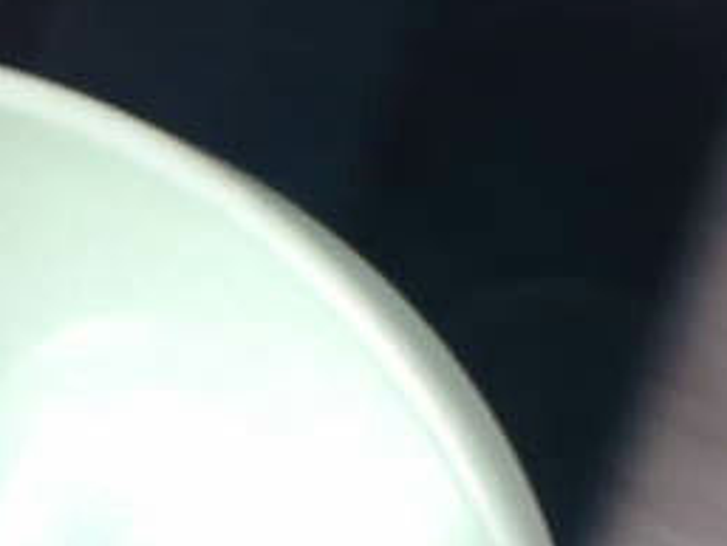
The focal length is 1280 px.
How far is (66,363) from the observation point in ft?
0.533

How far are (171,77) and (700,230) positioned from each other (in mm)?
114

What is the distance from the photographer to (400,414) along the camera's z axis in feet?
0.461

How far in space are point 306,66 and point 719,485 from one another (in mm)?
117

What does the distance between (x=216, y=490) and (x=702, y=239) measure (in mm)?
117

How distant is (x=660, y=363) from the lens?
23.8 centimetres

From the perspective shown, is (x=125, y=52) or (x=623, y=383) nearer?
(x=623, y=383)

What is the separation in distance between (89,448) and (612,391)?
111mm

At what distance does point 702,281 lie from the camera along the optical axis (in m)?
0.241

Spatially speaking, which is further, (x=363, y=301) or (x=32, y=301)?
(x=32, y=301)

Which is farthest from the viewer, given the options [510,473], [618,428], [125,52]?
[125,52]

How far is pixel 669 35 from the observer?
243 mm

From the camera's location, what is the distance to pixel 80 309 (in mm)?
158

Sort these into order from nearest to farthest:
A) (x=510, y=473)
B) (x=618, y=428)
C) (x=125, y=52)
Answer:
(x=510, y=473) → (x=618, y=428) → (x=125, y=52)

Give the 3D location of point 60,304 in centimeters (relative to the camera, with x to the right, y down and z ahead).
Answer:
(-3.5, 0.4, 15.8)

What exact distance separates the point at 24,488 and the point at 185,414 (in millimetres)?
25

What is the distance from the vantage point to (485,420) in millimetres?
109

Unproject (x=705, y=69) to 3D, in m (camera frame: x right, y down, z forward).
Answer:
(0.064, -0.039, 0.240)

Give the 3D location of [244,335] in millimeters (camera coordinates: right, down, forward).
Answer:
(-13, 7, 150)

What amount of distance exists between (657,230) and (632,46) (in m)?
0.035

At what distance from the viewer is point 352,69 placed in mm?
266

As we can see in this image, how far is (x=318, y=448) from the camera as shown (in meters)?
0.151

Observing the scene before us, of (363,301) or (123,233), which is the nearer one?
(363,301)
